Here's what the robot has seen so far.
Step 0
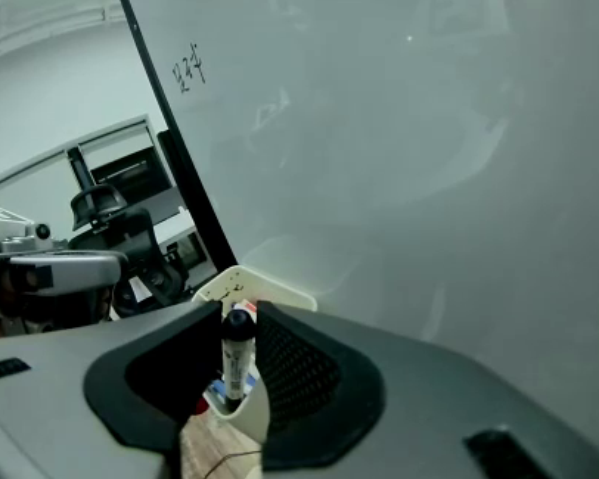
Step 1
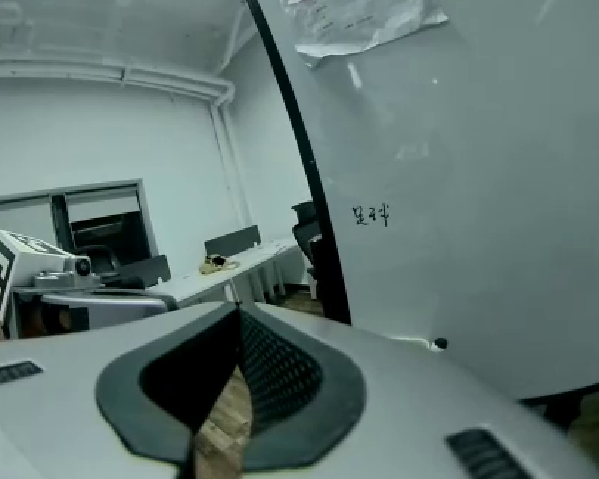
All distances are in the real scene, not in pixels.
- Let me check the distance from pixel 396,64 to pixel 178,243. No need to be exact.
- 2.33 meters.
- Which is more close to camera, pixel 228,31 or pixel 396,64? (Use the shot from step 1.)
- Pixel 396,64.
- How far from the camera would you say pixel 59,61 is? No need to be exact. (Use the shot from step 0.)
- 0.84 meters.
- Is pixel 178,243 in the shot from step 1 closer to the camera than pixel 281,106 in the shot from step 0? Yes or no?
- No.
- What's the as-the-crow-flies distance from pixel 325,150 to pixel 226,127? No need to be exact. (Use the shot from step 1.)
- 2.85 meters.
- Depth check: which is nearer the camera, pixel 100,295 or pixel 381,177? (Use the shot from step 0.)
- Pixel 381,177.
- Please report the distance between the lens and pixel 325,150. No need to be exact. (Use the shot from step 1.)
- 0.31 meters.
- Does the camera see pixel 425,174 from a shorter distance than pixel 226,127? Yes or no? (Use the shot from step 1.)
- Yes.
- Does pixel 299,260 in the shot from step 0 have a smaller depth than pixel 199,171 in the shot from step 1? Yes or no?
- Yes.
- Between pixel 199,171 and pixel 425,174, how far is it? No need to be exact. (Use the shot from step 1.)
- 2.57 meters.
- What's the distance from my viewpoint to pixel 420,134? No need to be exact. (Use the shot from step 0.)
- 0.07 meters.
